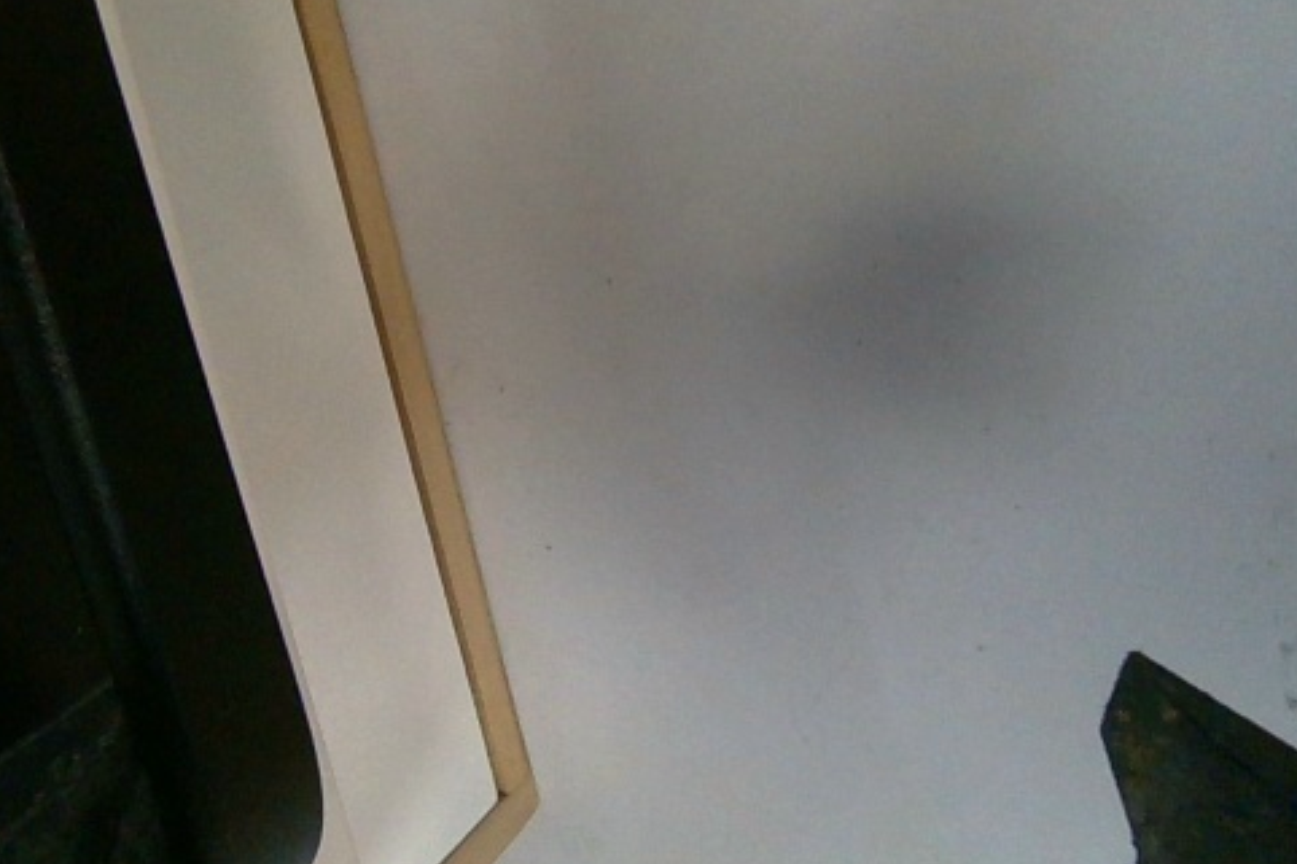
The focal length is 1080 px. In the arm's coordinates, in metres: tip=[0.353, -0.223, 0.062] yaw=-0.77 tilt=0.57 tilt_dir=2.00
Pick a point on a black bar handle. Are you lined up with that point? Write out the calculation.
Black bar handle: pixel (135, 550)
Going straight down, the gripper lands at: (944, 398)
Offset right in the image: about -0.027 m
Offset up in the image: about 0.020 m (measured parallel to the ground, though from here the point appears below the landing spot)
Image right, in the arm's axes = (cos(yaw), sin(yaw)) = (cos(-0.77), sin(-0.77)) = (0.718, -0.696)
Image up, in the arm's axes = (-sin(yaw), cos(yaw)) = (0.696, 0.718)
Move = offset right * image right + offset up * image up = -0.027 * (0.718, -0.696) + 0.020 * (0.696, 0.718) = (-0.005, 0.033) m
New position = tip + move = (0.353, -0.223) + (-0.005, 0.033) = (0.348, -0.190) m
Distance to move = sqrt((-0.005)^2 + 0.033^2) = 0.033 m
Lined up (within 0.02 m)? 0.033 >= 0.02, so no
